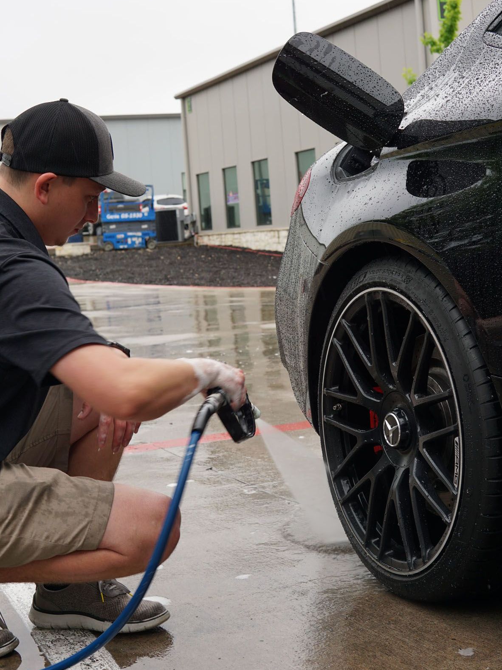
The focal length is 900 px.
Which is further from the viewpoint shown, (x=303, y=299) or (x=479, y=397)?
(x=303, y=299)

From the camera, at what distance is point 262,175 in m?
25.3

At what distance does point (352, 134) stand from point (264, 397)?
332cm

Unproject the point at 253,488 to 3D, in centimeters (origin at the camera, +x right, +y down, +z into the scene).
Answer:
(1, 64, 376)

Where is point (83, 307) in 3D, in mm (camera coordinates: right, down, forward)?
(-2630, -427, 14121)

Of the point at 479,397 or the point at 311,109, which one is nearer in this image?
the point at 479,397

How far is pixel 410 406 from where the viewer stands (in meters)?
2.41

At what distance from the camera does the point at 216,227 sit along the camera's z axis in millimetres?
28458

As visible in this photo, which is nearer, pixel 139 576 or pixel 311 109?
pixel 311 109

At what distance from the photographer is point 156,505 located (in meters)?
2.10

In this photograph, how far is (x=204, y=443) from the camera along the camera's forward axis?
4.64 metres

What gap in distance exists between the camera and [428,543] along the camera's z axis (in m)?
2.39

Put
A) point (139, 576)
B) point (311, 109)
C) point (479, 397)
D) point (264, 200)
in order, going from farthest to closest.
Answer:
point (264, 200)
point (139, 576)
point (311, 109)
point (479, 397)

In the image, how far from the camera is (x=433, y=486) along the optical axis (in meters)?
2.45

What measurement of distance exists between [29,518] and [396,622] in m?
1.05

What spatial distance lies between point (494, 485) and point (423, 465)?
272mm

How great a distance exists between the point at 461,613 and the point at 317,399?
0.84 metres

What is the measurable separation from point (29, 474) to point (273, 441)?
102 inches

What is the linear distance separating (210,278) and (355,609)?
1587cm

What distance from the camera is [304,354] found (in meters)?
2.99

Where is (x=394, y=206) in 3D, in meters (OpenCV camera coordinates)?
(0.38, -0.34, 2.40)

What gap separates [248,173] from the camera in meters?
25.9

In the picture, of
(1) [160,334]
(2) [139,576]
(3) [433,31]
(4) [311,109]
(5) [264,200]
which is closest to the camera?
(4) [311,109]
